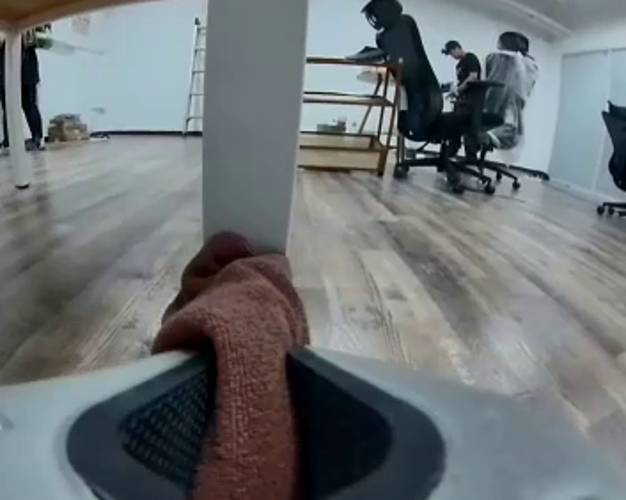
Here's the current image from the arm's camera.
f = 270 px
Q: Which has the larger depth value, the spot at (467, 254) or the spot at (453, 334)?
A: the spot at (467, 254)
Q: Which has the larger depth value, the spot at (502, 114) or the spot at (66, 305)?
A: the spot at (502, 114)
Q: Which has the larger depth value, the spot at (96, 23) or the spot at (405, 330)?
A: the spot at (96, 23)
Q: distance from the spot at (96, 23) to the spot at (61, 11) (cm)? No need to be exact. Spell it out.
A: four hundred fourteen centimetres
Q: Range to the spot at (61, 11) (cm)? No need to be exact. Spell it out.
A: forty-five centimetres
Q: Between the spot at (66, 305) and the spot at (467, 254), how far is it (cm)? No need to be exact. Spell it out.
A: eighty-five centimetres
